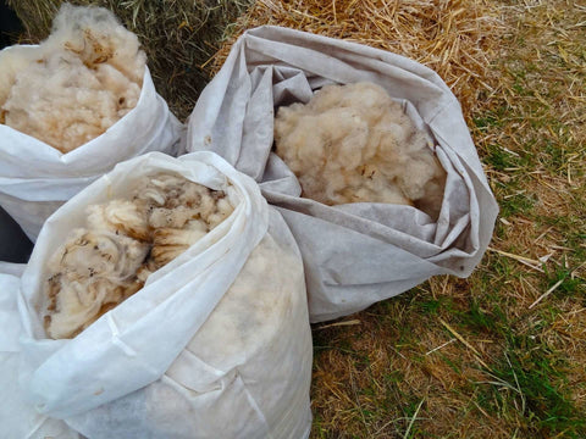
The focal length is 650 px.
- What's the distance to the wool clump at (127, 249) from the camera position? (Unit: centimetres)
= 111.7
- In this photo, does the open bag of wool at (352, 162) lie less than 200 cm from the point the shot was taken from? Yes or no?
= Yes
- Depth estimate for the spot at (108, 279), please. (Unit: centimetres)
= 109.2
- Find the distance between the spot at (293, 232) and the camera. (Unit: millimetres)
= 1287
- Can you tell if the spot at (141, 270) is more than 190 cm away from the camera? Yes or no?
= No
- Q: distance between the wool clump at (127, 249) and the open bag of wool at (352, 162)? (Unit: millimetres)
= 471
